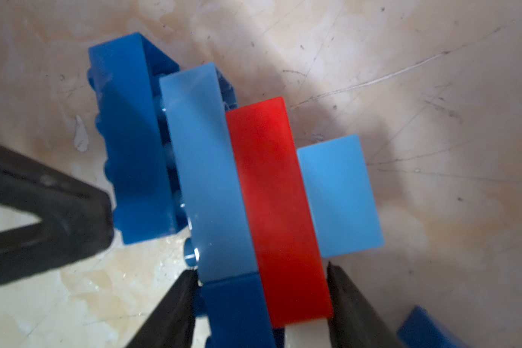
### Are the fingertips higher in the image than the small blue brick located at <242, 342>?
Yes

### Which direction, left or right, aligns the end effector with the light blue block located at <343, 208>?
Right

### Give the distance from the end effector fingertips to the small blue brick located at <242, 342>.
Approx. 2.1 centimetres

